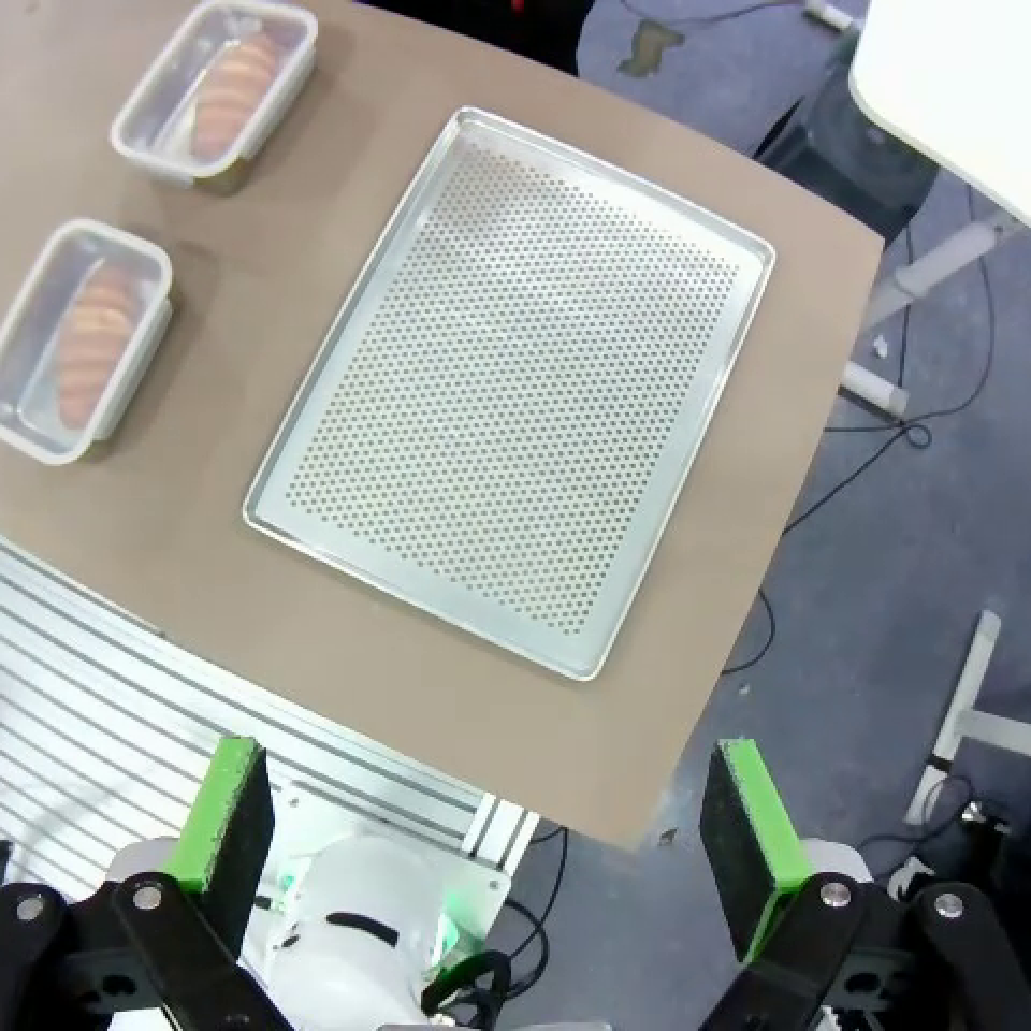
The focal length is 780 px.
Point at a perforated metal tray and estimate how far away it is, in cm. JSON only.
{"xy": [482, 452], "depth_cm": 61.0}
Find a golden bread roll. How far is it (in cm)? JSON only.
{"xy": [95, 327], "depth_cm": 57.7}
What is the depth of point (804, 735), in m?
1.528
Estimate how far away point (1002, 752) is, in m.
1.529
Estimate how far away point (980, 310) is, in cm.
158.4
